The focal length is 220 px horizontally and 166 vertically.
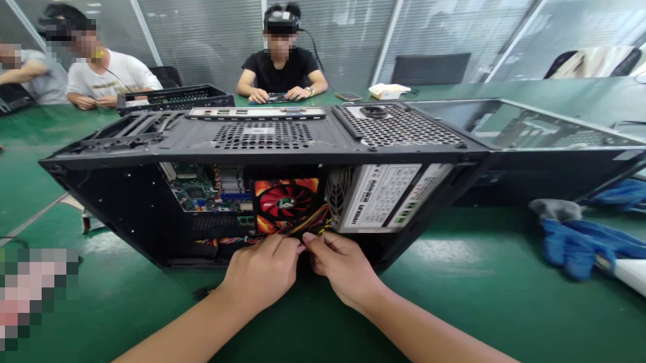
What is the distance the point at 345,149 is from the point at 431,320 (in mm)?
242

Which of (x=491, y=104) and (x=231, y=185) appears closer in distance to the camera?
(x=231, y=185)

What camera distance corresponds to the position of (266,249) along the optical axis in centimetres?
24.4

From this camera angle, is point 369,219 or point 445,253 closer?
point 369,219

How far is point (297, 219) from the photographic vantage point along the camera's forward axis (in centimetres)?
35.6

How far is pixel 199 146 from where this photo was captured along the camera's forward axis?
0.164m

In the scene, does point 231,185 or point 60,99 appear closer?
point 231,185

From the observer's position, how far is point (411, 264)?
0.386m

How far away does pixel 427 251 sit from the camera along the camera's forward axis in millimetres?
416

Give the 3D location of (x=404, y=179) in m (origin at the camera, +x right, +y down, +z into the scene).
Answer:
(0.065, -0.001, 0.215)

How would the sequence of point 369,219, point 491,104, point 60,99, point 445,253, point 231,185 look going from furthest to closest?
point 60,99 → point 491,104 → point 445,253 → point 231,185 → point 369,219

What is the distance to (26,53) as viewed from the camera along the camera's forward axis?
1066mm

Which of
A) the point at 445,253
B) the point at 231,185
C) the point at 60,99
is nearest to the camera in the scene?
the point at 231,185

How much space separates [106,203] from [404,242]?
13.81 inches

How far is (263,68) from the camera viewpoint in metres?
1.350

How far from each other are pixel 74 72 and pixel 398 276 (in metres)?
2.044

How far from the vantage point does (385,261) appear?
13.01 inches

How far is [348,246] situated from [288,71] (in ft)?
4.941

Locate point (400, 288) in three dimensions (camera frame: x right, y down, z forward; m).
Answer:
(0.106, 0.205, 0.344)

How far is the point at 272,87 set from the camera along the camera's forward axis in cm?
144.1

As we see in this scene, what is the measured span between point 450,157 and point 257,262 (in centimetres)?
21.3

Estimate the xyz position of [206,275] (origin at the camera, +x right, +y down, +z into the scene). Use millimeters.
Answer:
(-172, 189, 287)

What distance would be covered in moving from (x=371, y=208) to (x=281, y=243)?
11.3 cm
